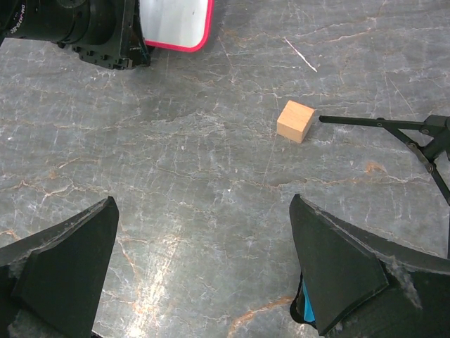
### Shifting the gripper to the camera's left: is that moving closer to the small wood block at <296, 119>?
no

### Quick one, camera's view: which side of the small wood block at <296, 119> is closer to the gripper, left or right?
left

